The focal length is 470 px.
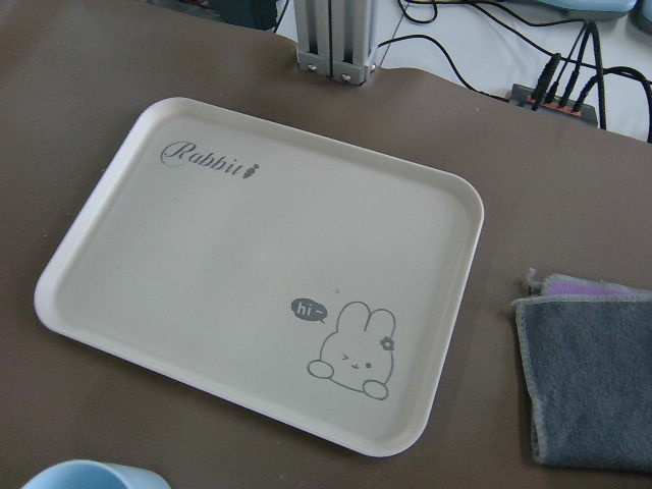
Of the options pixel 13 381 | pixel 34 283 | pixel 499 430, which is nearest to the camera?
pixel 499 430

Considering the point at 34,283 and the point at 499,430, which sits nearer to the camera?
the point at 499,430

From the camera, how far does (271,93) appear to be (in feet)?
1.420

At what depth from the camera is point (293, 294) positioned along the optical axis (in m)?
0.361

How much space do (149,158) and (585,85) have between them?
46.8 centimetres

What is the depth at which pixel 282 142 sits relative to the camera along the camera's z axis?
41.1cm

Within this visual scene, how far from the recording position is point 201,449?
0.324m

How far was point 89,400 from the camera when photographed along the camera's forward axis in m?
0.339

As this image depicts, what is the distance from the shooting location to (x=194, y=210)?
0.392 m

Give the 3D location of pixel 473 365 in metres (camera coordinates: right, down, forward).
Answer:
(0.104, 0.088, 0.337)

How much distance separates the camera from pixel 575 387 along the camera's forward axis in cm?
32.0

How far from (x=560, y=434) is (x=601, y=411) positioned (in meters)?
0.034

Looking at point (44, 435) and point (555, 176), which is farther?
point (555, 176)

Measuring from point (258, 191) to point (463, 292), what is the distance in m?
0.184

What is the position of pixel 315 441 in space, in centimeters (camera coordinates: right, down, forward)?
(-0.8, 13.6, 32.3)

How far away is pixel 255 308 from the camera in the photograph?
1.177 ft

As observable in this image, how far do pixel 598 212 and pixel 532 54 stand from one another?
28.0 cm

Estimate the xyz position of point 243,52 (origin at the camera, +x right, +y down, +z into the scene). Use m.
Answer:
(-0.080, -0.183, 0.452)

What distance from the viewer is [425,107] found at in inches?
16.51

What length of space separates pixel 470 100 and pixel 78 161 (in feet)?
1.152

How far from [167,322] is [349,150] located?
7.94 inches

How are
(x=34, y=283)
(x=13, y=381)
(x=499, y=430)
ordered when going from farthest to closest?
(x=34, y=283)
(x=13, y=381)
(x=499, y=430)

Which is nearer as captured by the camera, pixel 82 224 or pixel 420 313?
pixel 420 313
